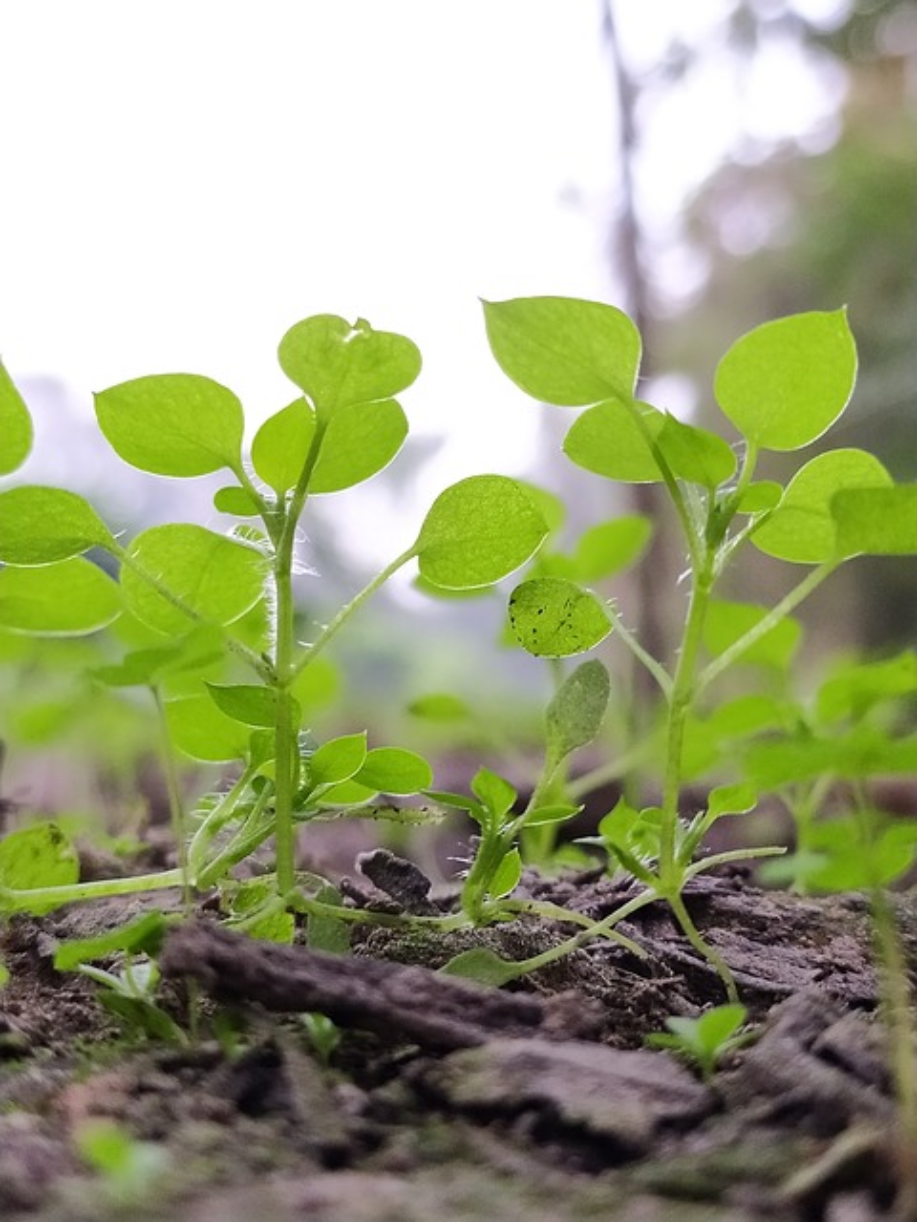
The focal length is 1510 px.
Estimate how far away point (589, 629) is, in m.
0.17
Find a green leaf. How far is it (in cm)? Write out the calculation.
Position in the image: (564, 348)
Edges: (486, 325), (639, 367)
Span in pixels = sqrt((639 - 486)**2 + (367 - 325)**2) = 159 px
Physical span ~ 1.6 cm
Depth = focal length * physical span / span in pixels = 1510 * 1.6 / 159 = 15.2 cm
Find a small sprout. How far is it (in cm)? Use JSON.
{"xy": [703, 1037], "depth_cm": 13.1}
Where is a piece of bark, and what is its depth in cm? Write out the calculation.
Position in the image: (352, 988)
Edges: (165, 949), (547, 1030)
Span in pixels = sqrt((547 - 165)**2 + (1030 - 949)**2) = 390 px
Physical span ~ 3.4 cm
Depth = focal length * physical span / span in pixels = 1510 * 3.4 / 390 = 13.2 cm
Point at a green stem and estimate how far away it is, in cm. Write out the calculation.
Position in the image: (289, 667)
Edges: (281, 892), (316, 419)
Span in pixels = sqrt((316 - 281)**2 + (892 - 419)**2) = 474 px
Physical span ~ 4.8 cm
Depth = focal length * physical span / span in pixels = 1510 * 4.8 / 474 = 15.3 cm
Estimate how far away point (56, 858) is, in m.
0.17
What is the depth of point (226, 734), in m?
0.17
